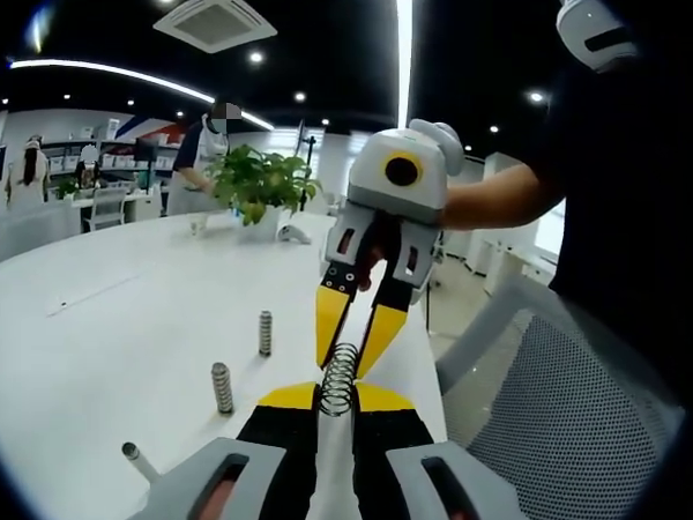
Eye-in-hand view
From the camera's point of view, is the spot at pixel (185, 194) more than 0.87 meters away?
a. No b. Yes
b
Find the distance between the spot at pixel (295, 336) and the spot at pixel (277, 254).
a. 0.400 meters b. 0.569 meters c. 0.282 meters d. 0.199 meters
a
Given 0.6 meters, is the spot at pixel (400, 372) nearer the camera than that?
a. Yes b. No
a
Range to the spot at pixel (277, 254)?
a. 0.677 meters b. 0.365 meters
a
Depth reading at the spot at pixel (405, 86)?
a. 2.373 meters b. 4.048 meters
a
What is the distance between the camera and the spot at pixel (521, 177)?
a. 0.499 meters b. 0.174 meters c. 0.295 meters d. 0.843 meters
c
How far apart, point to point, are the spot at pixel (405, 86) and the spot at pixel (542, 291)?
a. 3.097 meters b. 6.304 meters
a
Which one's nearer, the spot at pixel (295, 336) or the spot at pixel (542, 291)?
a. the spot at pixel (295, 336) b. the spot at pixel (542, 291)
b
